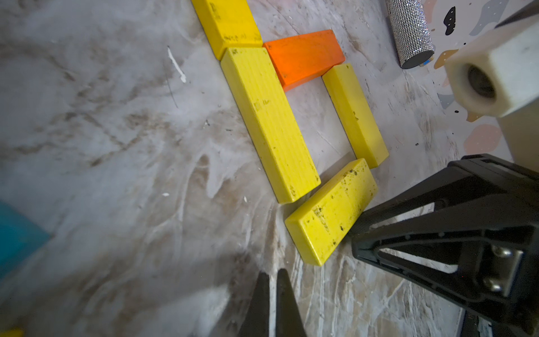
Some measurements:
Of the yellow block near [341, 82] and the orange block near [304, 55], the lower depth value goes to the orange block.
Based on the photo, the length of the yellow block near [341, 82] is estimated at 9 cm.
